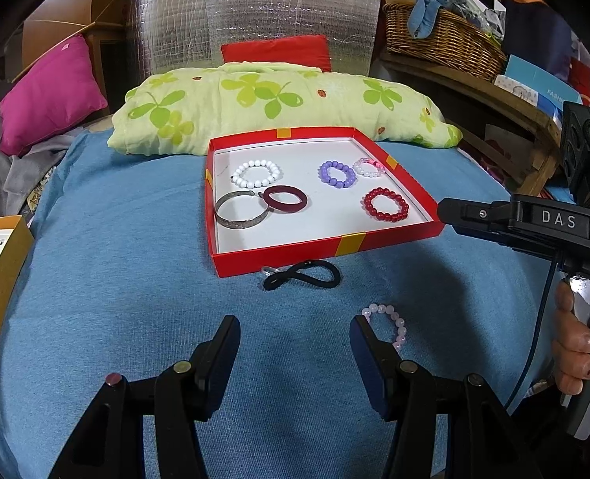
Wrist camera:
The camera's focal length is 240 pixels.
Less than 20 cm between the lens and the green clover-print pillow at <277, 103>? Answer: Nope
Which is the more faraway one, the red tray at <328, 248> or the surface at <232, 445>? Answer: the red tray at <328, 248>
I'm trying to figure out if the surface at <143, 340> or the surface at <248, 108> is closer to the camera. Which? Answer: The surface at <143, 340> is nearer the lens.
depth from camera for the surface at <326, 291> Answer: Looks like 20.7 cm.
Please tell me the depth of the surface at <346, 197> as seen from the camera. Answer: Its depth is about 29.7 cm.
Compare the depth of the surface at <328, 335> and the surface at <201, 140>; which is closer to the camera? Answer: That would be the surface at <328, 335>.
